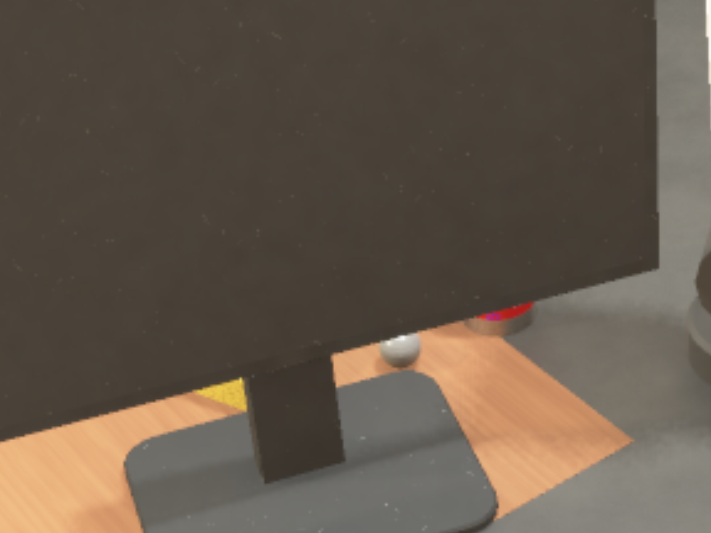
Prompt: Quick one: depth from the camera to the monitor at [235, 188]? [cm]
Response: 119 centimeters

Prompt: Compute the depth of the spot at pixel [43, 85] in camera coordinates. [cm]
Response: 112 centimeters

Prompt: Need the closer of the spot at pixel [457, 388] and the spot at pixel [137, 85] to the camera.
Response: the spot at pixel [137, 85]

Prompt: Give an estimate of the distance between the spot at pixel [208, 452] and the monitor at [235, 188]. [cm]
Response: 25 centimeters

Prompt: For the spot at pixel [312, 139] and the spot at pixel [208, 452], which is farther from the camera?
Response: the spot at pixel [208, 452]

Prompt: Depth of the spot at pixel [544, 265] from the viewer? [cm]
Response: 129 centimeters

